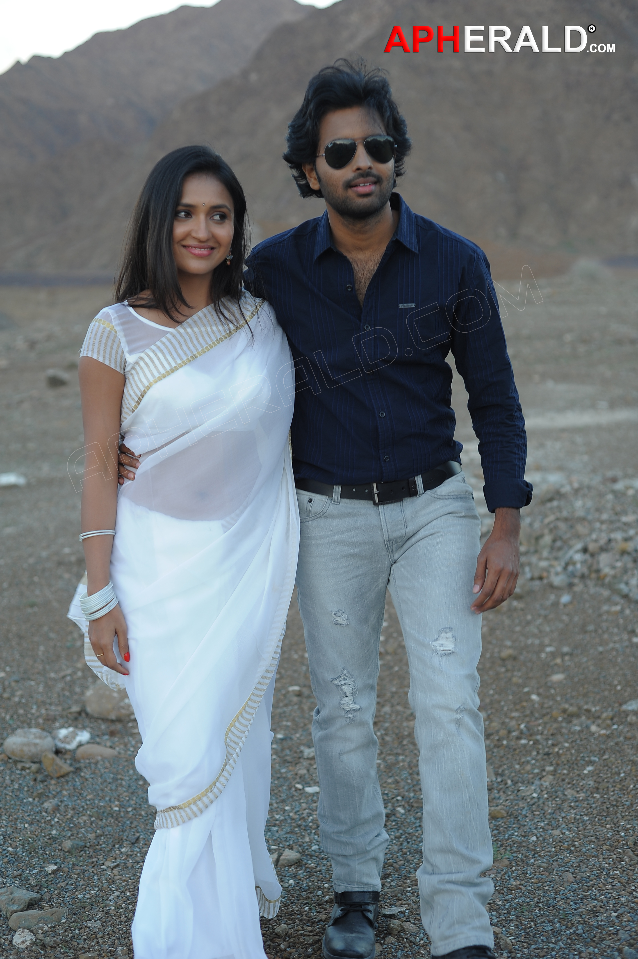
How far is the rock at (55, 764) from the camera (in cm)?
371.6
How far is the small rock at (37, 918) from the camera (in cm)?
284.7
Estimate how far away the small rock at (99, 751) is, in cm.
383.5
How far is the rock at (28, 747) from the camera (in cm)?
384.0
